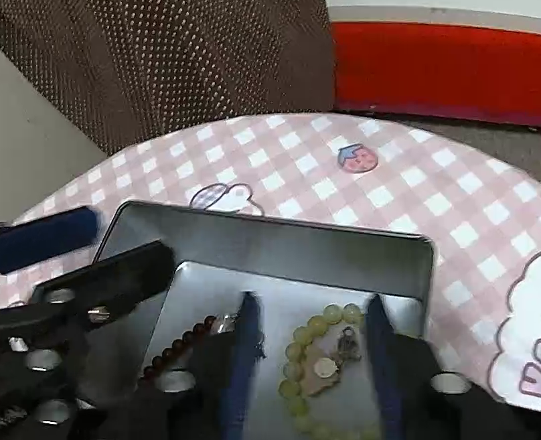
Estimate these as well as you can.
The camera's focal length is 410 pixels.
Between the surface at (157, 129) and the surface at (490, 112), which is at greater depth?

the surface at (490, 112)

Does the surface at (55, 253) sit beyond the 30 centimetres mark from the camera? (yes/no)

no

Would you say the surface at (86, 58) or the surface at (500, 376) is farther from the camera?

the surface at (86, 58)

